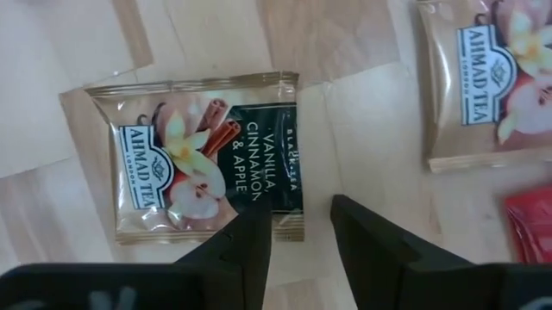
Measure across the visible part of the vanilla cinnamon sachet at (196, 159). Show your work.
Actual size ≈ 6.0 cm
Edge pixels: (111, 163), (298, 155)
Size in pixels = √((298 - 111)² + (163 - 155)²) = 187 px
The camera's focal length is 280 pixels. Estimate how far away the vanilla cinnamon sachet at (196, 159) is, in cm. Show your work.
Distance = focal length × actual size / size in pixels = 280 × 6.0 / 187 = 9.0 cm
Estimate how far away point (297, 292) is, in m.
0.094
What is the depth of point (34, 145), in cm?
9.1
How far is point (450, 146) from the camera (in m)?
0.085
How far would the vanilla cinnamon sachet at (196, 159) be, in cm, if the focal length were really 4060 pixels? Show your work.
Distance = focal length × actual size / size in pixels = 4060 × 6.0 / 187 = 130.3 cm
